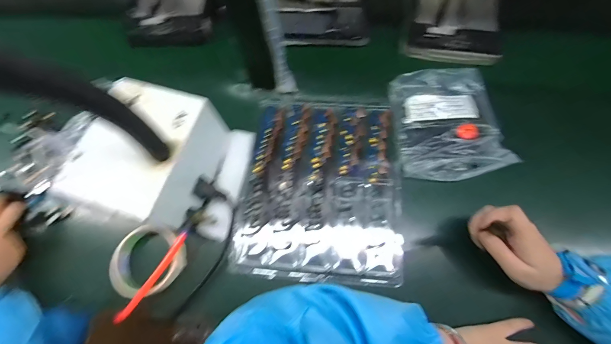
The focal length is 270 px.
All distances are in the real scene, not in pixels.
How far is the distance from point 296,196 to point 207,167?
137mm

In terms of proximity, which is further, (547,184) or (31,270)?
(547,184)

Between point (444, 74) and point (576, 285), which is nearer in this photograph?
point (576, 285)

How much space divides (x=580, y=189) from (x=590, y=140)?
25.7 cm

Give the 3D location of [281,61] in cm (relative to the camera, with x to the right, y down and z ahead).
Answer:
(-3.4, -15.8, 38.2)

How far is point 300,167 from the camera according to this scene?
0.387 m

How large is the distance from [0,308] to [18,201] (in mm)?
139

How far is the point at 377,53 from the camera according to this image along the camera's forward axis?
0.490 m

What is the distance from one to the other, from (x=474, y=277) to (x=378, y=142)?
0.715 feet

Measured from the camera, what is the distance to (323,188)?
38.0 centimetres

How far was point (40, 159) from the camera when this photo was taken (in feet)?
1.326

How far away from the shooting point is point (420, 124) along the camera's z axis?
395 millimetres

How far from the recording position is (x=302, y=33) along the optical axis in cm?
46.4

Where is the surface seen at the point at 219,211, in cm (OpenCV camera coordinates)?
(-11.7, 5.3, 36.4)

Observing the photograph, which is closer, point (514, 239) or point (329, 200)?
point (514, 239)

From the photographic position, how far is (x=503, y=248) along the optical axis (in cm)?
28.4

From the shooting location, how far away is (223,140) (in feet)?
1.325

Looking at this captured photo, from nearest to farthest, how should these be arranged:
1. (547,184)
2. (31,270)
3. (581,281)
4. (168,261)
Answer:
(581,281), (168,261), (31,270), (547,184)

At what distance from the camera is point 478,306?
34.0cm

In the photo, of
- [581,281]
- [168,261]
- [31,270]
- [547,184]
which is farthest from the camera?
[547,184]

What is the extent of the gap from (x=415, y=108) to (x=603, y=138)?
23.67 inches

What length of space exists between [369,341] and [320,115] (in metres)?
0.300

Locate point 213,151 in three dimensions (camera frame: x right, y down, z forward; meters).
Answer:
(-0.136, -0.030, 0.397)
